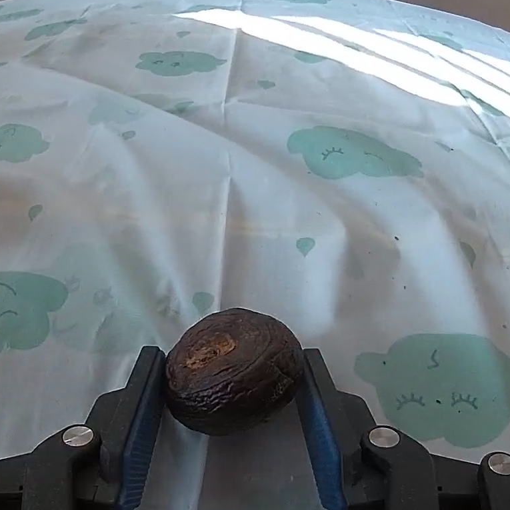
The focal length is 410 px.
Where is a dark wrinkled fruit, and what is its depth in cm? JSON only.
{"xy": [235, 367], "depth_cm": 9.9}
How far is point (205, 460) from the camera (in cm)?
10.8
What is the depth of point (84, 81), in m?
0.26
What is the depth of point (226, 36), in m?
0.31
